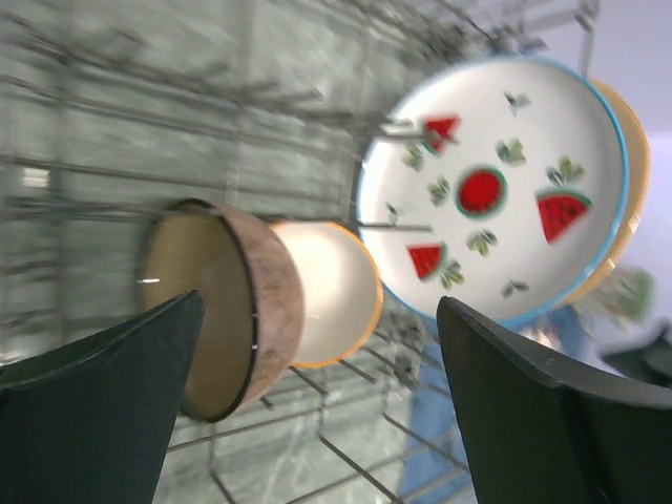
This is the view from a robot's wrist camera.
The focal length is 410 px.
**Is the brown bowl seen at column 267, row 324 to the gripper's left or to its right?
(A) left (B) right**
(A)

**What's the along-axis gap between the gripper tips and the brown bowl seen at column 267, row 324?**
2.4 centimetres

